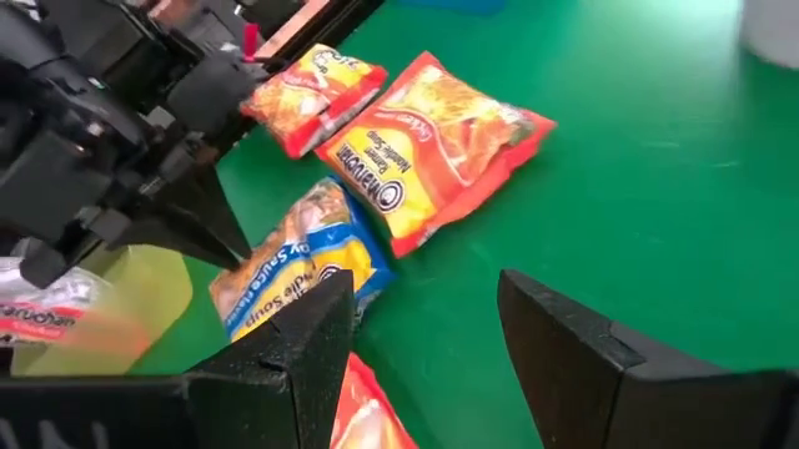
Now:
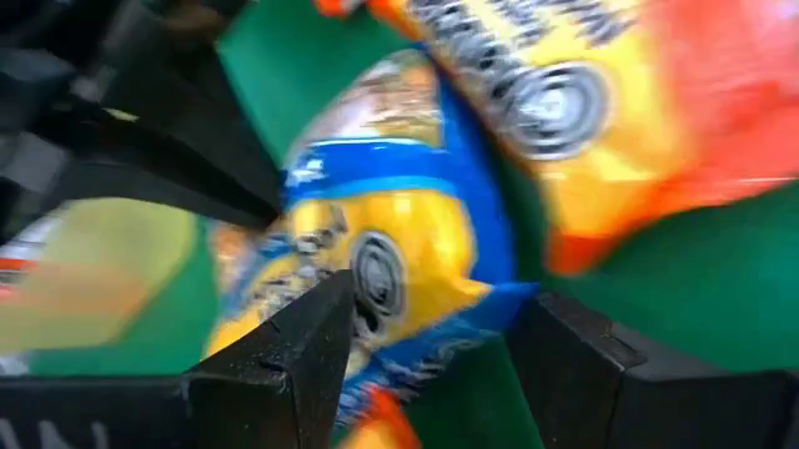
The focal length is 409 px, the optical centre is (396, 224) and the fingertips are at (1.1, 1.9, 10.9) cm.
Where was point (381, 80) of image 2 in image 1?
[318, 197]
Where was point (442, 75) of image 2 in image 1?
[345, 189]
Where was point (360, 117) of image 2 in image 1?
[314, 219]
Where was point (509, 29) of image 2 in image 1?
[375, 166]
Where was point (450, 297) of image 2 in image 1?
[364, 276]
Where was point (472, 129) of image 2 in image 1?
[359, 210]
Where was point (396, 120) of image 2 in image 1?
[330, 215]
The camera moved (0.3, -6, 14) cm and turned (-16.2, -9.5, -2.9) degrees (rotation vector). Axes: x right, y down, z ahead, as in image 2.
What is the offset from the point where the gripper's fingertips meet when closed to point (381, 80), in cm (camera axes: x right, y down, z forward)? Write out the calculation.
In image 1: (318, 197)
Lens distortion: small
With the camera's turn undone = (318, 197) rotated by (16.2, 9.5, 2.9) degrees = (389, 74)
Parallax in x = 389 - 381 = 8 px, too small to triangulate
Depth by eye ≈ 13.4 cm
Right of the camera = (x - centre x) × depth / focal length = (381 - 396) × 13.4 / 409 = -0.5 cm
Down from the camera = (y - centre y) × depth / focal length = (80 - 224) × 13.4 / 409 = -4.7 cm
From the fingertips = (right, down, depth) - fingertips = (-0.5, -4.7, 13.4) - (1.1, 1.9, 10.9) = (-1.6, -6.6, 2.5) cm
Would the fingertips close on that exact spot? no
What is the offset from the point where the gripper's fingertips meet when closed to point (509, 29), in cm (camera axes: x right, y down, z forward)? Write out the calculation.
In image 1: (375, 166)
Lens distortion: small
With the camera's turn undone = (375, 166) rotated by (16.2, 9.5, 2.9) degrees = (451, 39)
Parallax in x = 451 - 509 = -58 px
Pixels from centre = 451 - 396 = 55 px
Depth = (focal length × move right - pixels from centre × move ahead) / parallax = (409 × 0.3 - 55 × 14) / (-58) = (122.7 - 770) / (-58) = -647.3 / (-58) = 11.2 cm
Right of the camera = (x - centre x) × depth / focal length = (509 - 396) × 11.2 / 409 = 3.1 cm
Down from the camera = (y - centre y) × depth / focal length = (29 - 224) × 11.2 / 409 = -5.3 cm
From the fingertips = (right, down, depth) - fingertips = (3.1, -5.3, 11.2) - (1.1, 1.9, 10.9) = (2.0, -7.2, 0.3) cm
Would the fingertips close on that exact spot? no
